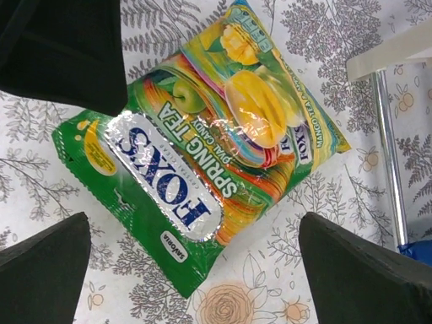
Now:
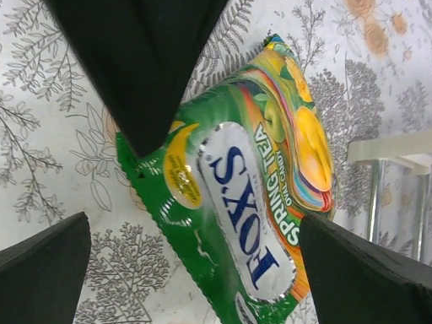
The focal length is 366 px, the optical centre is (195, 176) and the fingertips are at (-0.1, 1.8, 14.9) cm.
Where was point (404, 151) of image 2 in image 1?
[401, 55]
